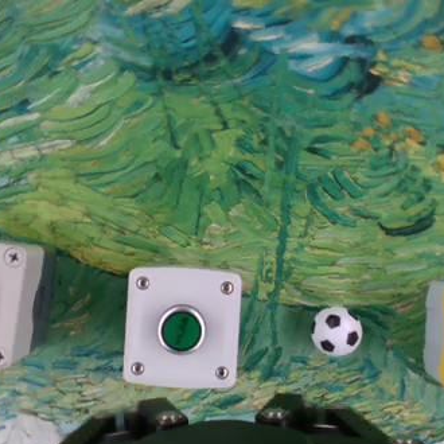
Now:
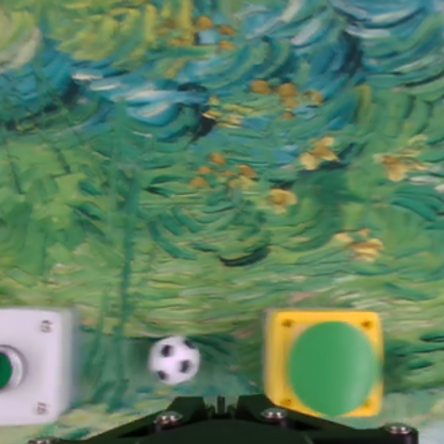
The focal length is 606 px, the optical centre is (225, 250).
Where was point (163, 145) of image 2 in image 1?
[326, 103]
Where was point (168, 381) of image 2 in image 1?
[332, 352]
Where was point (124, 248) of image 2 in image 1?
[281, 210]
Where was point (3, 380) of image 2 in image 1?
[189, 340]
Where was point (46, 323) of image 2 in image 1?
[227, 285]
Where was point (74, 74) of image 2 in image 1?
[235, 22]
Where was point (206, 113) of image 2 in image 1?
[373, 69]
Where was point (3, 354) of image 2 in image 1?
[189, 314]
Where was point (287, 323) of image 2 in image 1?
out of view
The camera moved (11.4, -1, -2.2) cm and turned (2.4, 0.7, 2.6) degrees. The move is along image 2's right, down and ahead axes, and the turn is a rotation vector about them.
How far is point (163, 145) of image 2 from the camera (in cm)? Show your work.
In image 1: (326, 103)
Lens distortion: small
Corrected for the turn = (326, 103) rotated by (-2.4, -0.7, -2.6) degrees = (311, 126)
Parallax in x = 311 - 163 = 148 px
Pixels from centre = 311 - 225 = 86 px
Depth = (focal length * move right - pixels from centre * move ahead) / parallax = (606 * 11.4 - 86 * (-2.2)) / 148 = (6908.4 - (-189.2)) / 148 = 7097.6 / 148 = 48.0 cm
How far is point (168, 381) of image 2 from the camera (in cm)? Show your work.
In image 1: (332, 352)
Lens distortion: small
Corrected for the turn = (332, 352) rotated by (-2.4, -0.7, -2.6) degrees = (330, 373)
Parallax in x = 330 - 168 = 162 px
Pixels from centre = 330 - 225 = 105 px
Depth = (focal length * move right - pixels from centre * move ahead) / parallax = (606 * 11.4 - 105 * (-2.2)) / 162 = (6908.4 - (-231)) / 162 = 7139.4 / 162 = 44.1 cm
